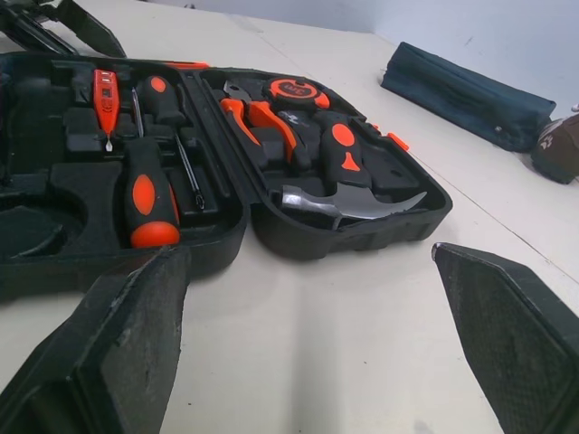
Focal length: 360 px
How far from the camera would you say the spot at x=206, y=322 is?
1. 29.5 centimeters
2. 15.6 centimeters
2.
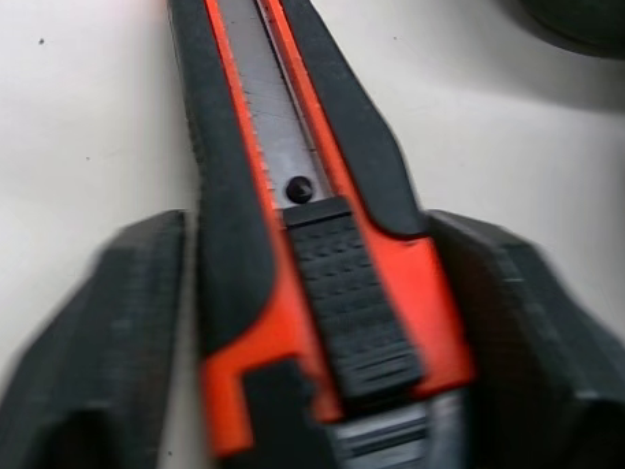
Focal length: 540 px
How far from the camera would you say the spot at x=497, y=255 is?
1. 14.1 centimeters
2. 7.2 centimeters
2.
